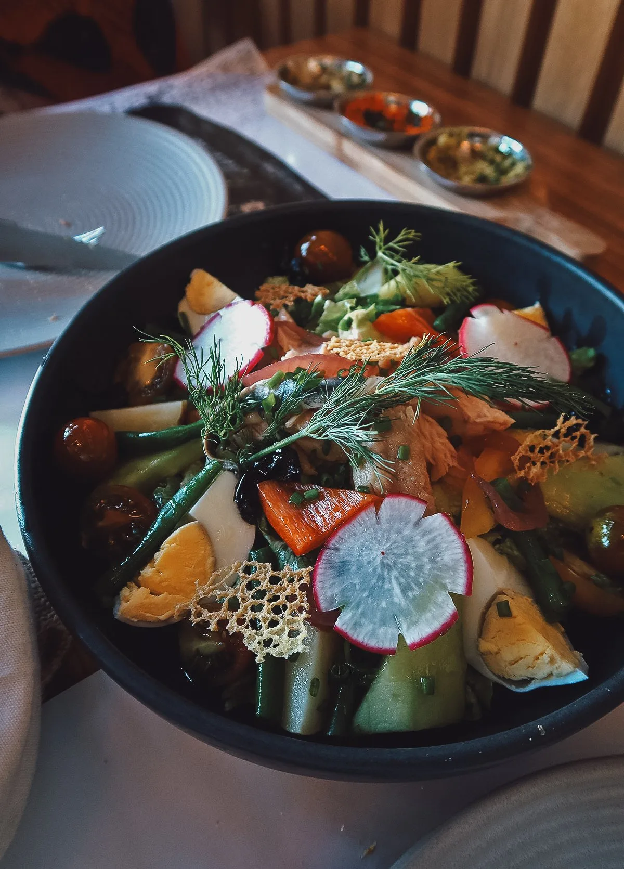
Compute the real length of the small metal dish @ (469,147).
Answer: 6.8 cm
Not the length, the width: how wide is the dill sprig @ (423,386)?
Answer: 4.2 cm
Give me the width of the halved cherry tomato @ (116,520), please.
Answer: 2.6 cm
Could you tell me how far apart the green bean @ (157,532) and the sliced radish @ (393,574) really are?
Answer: 8.2 cm
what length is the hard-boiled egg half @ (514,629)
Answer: 5.2 cm
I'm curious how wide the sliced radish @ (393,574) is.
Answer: 4.7 cm
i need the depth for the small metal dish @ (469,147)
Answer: 48.3 cm
